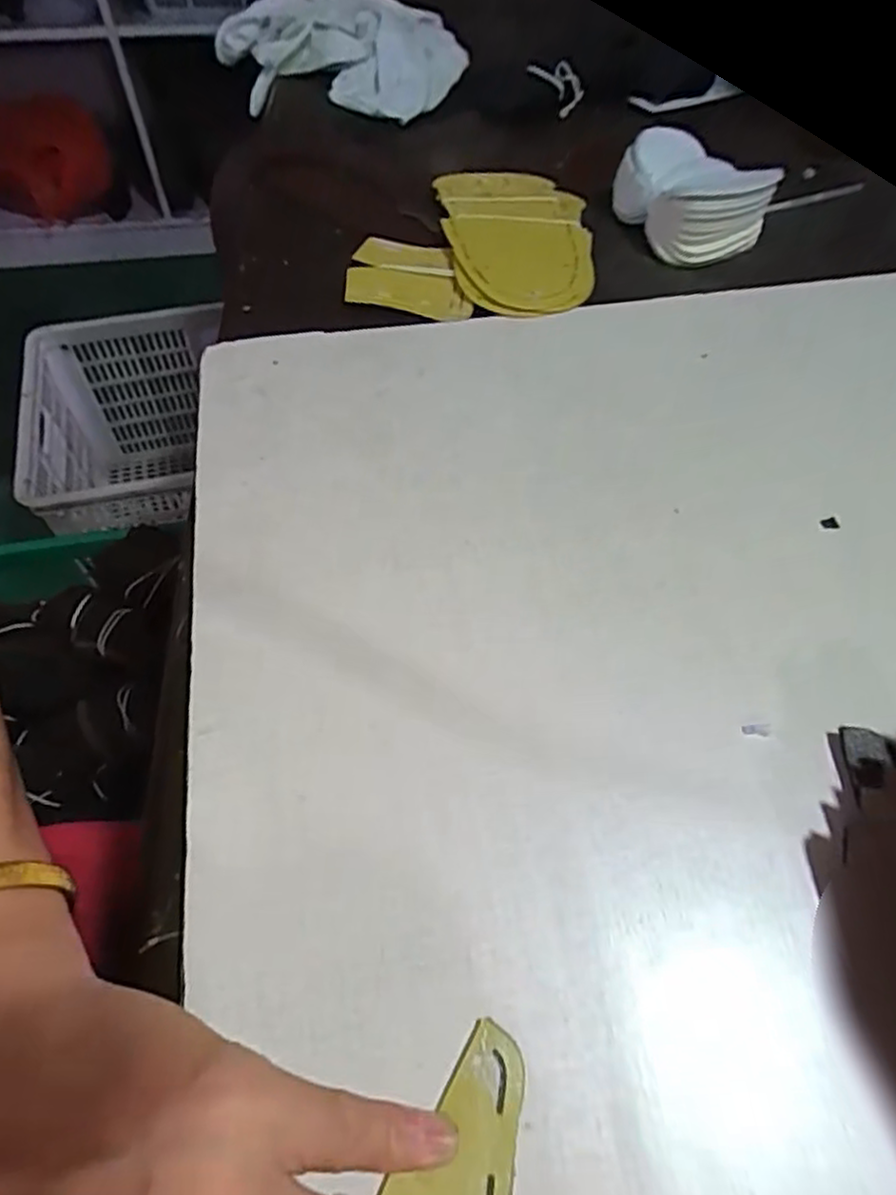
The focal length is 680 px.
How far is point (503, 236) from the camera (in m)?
0.466
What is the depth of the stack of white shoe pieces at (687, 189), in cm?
49.3
